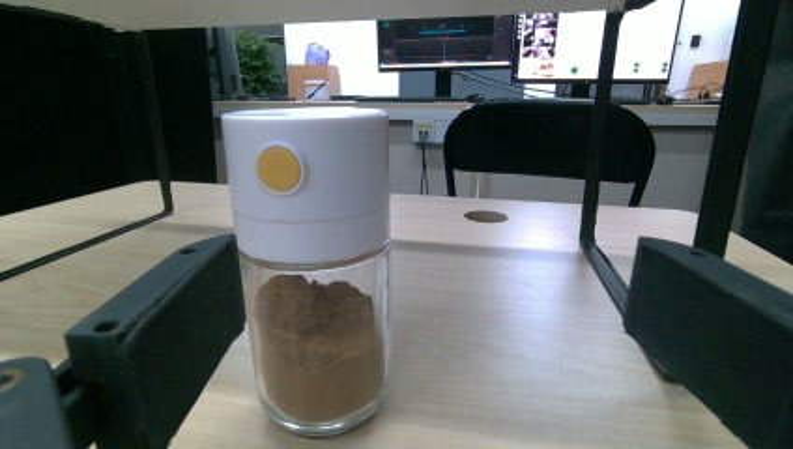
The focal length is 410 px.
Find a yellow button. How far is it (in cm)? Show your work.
Position in the image: (279, 169)
Opposite edges: (278, 146), (278, 191)
Apparent span = 191 - 146 = 45 px
Actual span ~ 1.4 cm
Depth = focal length * actual span / apparent span = 410 * 1.4 / 45 = 12.8 cm
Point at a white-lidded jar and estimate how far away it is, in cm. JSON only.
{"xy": [307, 154], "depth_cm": 12.6}
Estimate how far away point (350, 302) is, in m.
0.15
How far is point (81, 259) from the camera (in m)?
0.35
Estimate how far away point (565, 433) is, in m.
0.17
